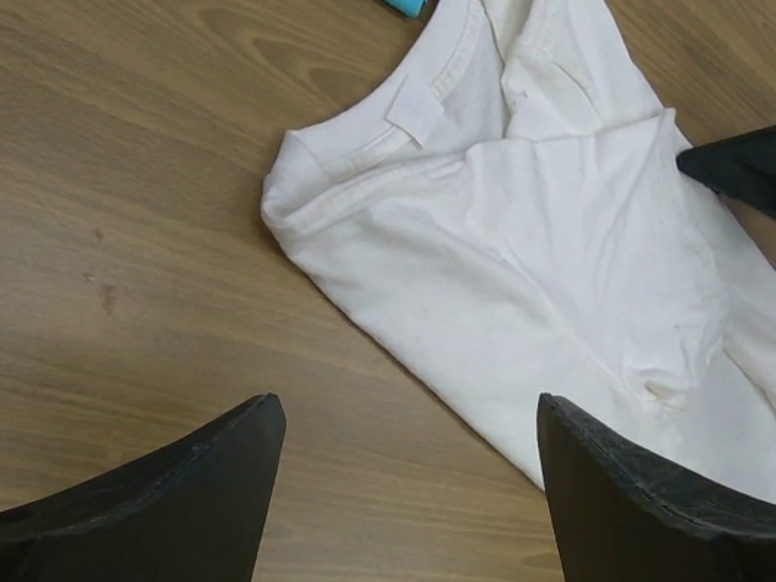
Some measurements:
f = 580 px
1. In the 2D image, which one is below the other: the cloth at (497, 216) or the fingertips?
The fingertips.
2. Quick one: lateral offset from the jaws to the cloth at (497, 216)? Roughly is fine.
4 cm to the right.
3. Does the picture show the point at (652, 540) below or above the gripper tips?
Below.
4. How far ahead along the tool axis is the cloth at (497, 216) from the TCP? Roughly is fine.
Approx. 17 cm.
